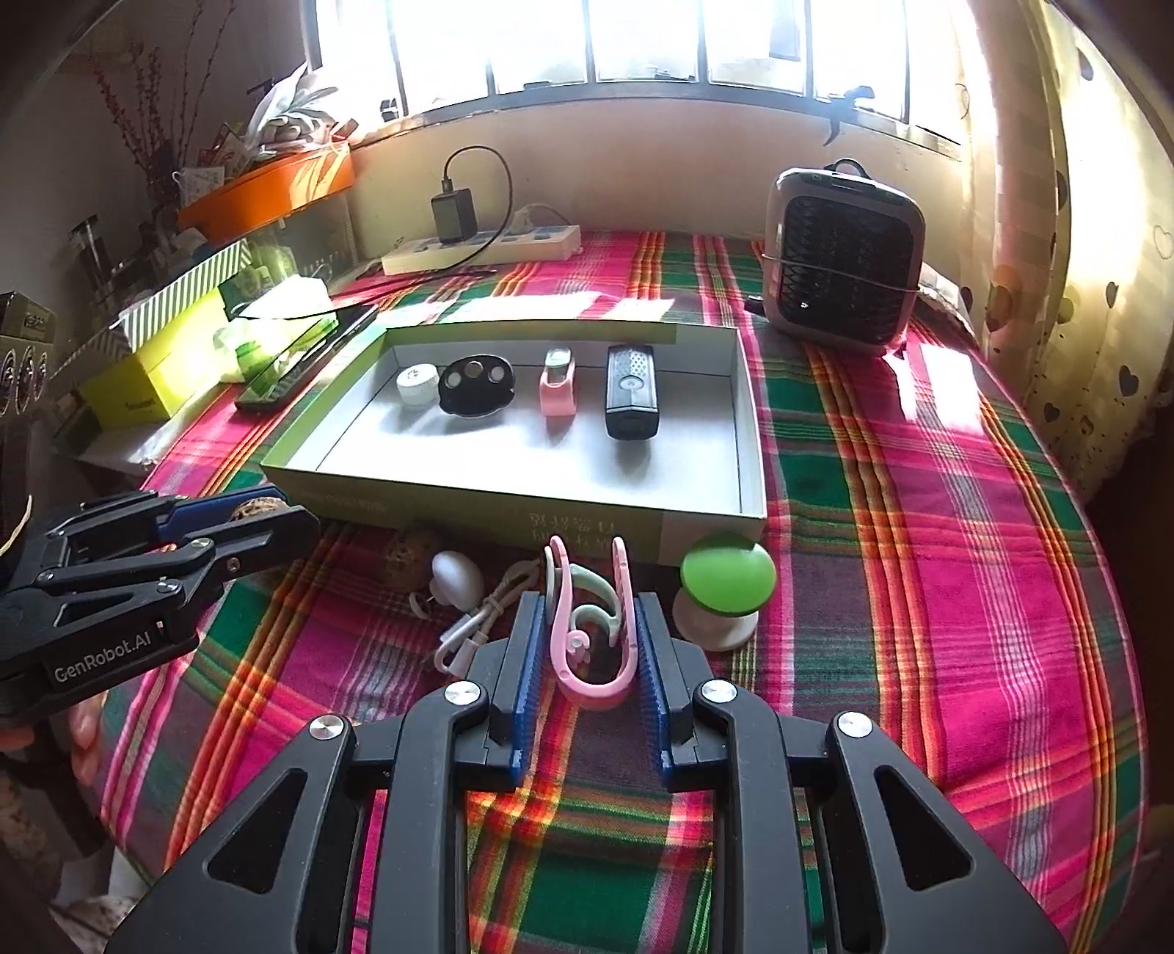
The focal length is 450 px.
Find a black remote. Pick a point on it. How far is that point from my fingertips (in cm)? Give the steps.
Where the fingertips would meet: pixel (587, 617), depth ~ 12.9 cm
Black remote: pixel (633, 415), depth ~ 22.0 cm
Ahead = object depth - fingertip depth = 22.0 - 12.9 = 9.1 cm
Right of the fingertips ~ 2.3 cm
Down from the fingertips ~ -7.4 cm
Straight-line distance = sqrt(ahead**2 + right**2 + down**2) = sqrt(9.1**2 + 2.3**2 + (-7.4)**2) = 12.0 cm
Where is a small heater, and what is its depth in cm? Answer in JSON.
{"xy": [845, 240], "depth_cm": 23.2}
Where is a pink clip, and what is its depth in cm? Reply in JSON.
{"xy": [596, 697], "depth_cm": 10.0}
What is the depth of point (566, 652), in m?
0.11
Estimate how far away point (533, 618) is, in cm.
10.8
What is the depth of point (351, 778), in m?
0.06
